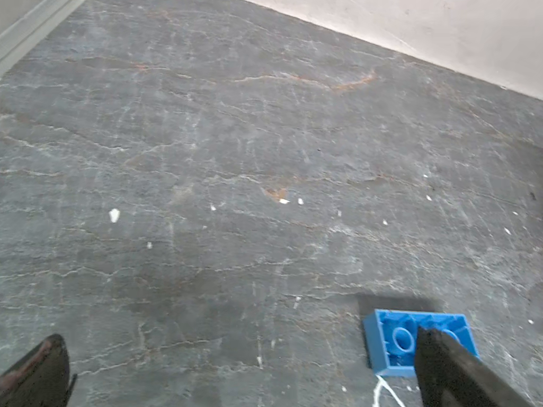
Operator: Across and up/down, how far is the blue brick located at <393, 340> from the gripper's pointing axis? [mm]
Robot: right: 92 and down: 104
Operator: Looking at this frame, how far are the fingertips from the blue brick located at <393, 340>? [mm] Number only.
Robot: 163
